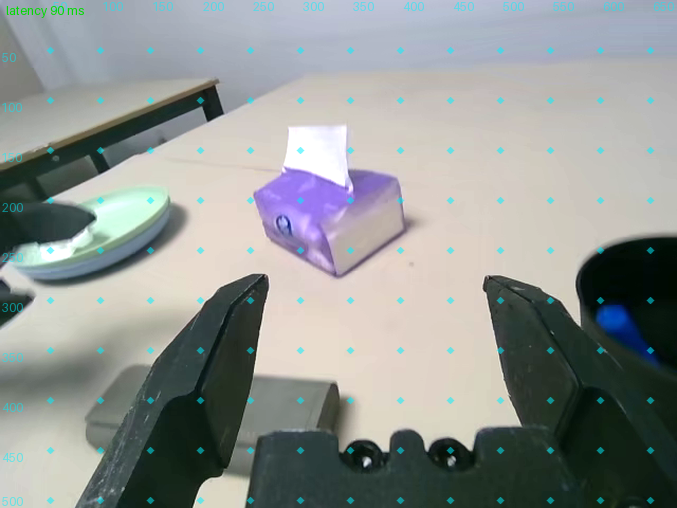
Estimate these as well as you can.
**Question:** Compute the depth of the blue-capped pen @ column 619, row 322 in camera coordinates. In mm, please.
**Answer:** 141 mm

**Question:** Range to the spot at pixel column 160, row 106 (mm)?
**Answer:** 1324 mm

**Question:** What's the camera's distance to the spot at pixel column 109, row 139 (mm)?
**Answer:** 1215 mm

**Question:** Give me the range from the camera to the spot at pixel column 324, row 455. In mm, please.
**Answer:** 61 mm

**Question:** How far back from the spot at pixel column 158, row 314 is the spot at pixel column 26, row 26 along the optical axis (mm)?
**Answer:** 1906 mm

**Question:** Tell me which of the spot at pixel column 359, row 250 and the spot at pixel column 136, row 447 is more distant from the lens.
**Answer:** the spot at pixel column 359, row 250

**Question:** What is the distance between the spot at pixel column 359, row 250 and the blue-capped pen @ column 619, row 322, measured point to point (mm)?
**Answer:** 259 mm

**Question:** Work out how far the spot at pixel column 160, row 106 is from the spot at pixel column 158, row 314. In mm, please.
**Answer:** 1149 mm

